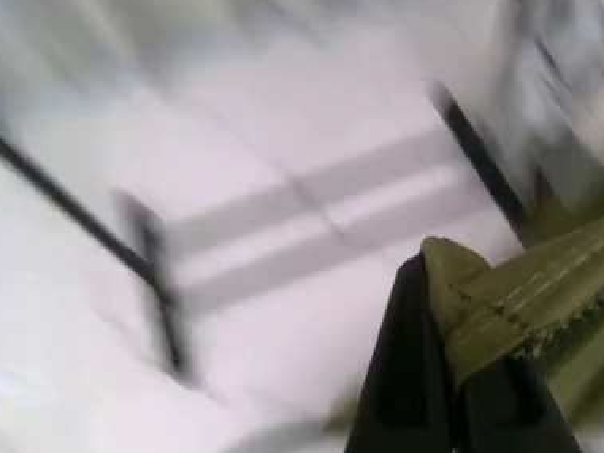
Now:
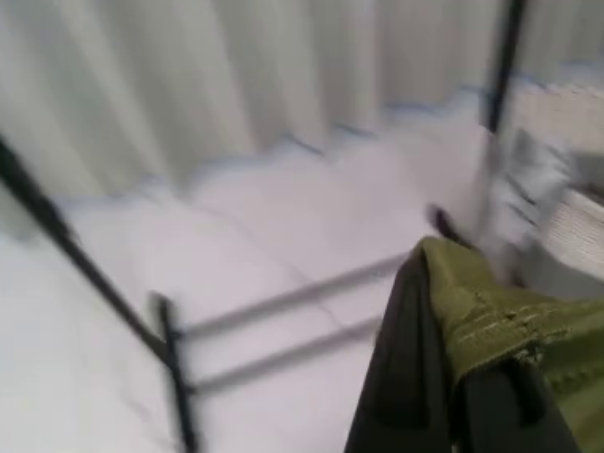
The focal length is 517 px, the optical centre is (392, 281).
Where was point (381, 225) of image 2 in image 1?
[381, 115]
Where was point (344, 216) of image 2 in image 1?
[339, 104]
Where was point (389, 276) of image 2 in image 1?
[391, 173]
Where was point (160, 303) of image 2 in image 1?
[137, 216]
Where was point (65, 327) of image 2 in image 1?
[32, 238]
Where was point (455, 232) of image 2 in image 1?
[466, 115]
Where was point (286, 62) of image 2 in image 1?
out of view
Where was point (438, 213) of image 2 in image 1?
[446, 94]
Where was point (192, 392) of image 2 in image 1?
[177, 307]
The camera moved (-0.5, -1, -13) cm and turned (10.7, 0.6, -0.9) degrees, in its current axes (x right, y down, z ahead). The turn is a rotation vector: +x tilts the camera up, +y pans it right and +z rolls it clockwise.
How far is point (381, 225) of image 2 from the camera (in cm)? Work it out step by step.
In image 1: (381, 115)
Lens distortion: small
Corrected for the turn = (381, 115) rotated by (-10.7, -0.6, 0.9) degrees = (378, 216)
Parallax in y = 216 − 225 = -9 px, too small to triangulate
Depth by eye ≈ 136.6 cm
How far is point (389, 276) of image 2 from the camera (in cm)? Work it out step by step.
In image 1: (391, 173)
Lens distortion: small
Corrected for the turn = (391, 173) rotated by (-10.7, -0.6, 0.9) degrees = (387, 271)
Parallax in y = 271 − 276 = -5 px, too small to triangulate
Depth by eye ≈ 125.3 cm
